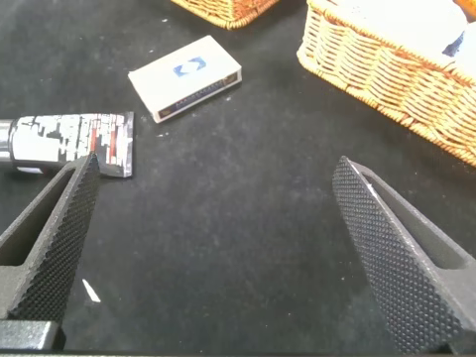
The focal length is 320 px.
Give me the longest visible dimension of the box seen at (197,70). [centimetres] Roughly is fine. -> Roughly 10 centimeters at its longest.
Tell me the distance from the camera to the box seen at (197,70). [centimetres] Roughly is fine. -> The box seen at (197,70) sits about 31 centimeters away.
